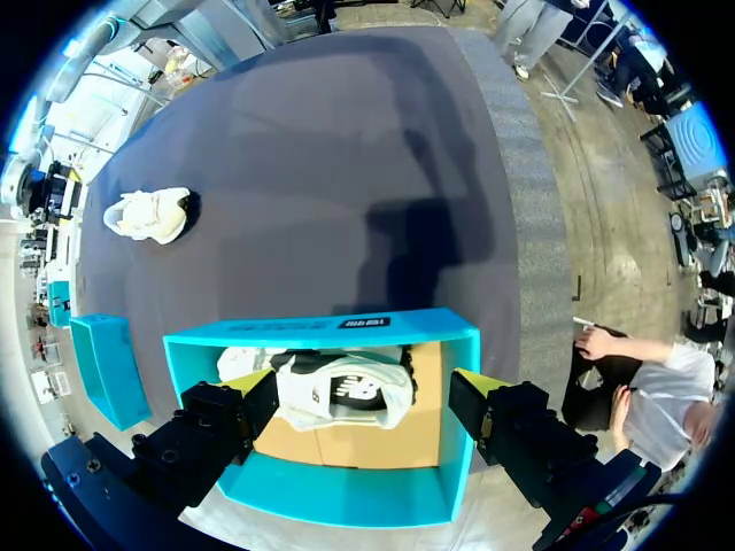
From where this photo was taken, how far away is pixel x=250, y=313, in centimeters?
36.2 centimeters.
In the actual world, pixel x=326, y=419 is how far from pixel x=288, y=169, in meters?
0.367 meters.
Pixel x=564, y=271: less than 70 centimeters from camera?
Yes.
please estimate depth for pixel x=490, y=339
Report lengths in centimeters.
32.1 centimeters.
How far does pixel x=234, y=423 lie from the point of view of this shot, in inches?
2.6 inches.
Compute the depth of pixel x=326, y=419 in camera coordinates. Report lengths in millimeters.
246 millimeters.
